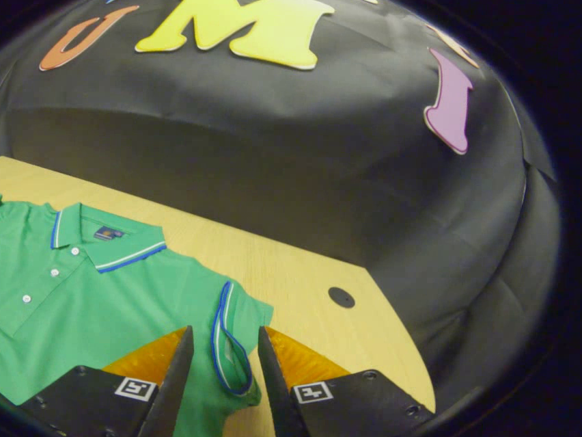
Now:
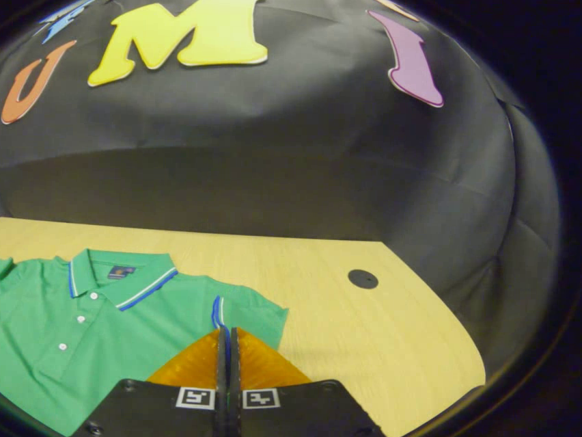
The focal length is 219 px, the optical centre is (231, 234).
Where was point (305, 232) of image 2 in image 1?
[295, 239]
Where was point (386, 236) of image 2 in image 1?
[370, 264]
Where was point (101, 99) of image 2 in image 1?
[142, 65]
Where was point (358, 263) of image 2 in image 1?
[339, 282]
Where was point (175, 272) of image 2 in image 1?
[164, 247]
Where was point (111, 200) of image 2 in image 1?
[118, 163]
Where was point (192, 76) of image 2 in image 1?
[237, 65]
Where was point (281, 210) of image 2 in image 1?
[279, 213]
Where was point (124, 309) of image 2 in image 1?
[103, 271]
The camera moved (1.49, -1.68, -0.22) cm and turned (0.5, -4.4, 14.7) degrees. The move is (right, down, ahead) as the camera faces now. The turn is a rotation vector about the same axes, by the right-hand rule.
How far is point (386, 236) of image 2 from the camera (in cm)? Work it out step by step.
Match in image 1: (370, 264)
Lens distortion: too large to triangulate
Estimated depth: about 40.6 cm
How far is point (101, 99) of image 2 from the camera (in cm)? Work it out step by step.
Match in image 1: (142, 65)
Lens distortion: too large to triangulate
Estimated depth: about 26.5 cm
